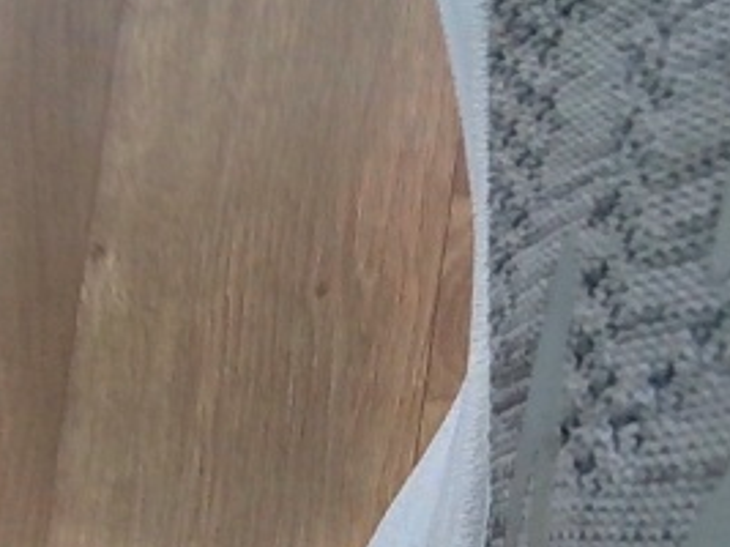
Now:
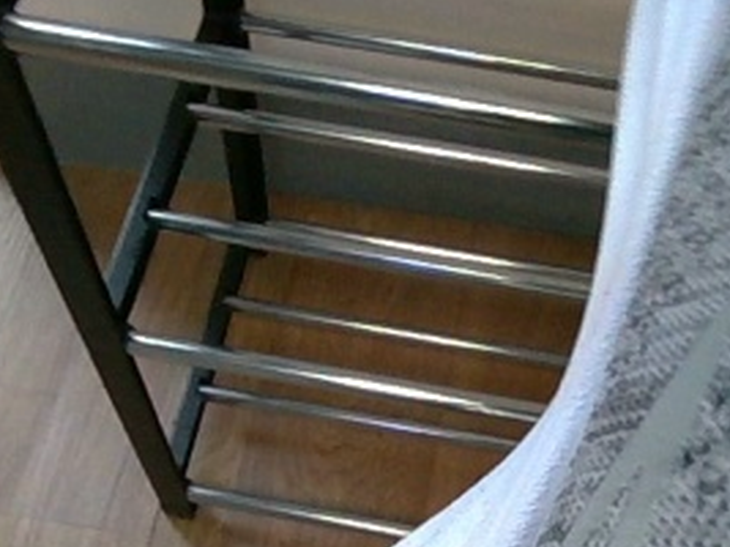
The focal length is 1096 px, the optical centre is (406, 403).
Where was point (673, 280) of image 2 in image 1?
moved
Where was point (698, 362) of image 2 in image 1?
moved
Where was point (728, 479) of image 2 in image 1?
moved
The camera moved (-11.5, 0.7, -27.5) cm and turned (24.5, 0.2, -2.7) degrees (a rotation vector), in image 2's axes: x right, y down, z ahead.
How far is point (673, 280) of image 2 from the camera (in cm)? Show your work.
Match in image 1: it moved, so can't triangulate
Depth ≈ 10.1 cm
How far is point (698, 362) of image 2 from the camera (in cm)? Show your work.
Match in image 1: it moved, so can't triangulate
Depth ≈ 9.2 cm
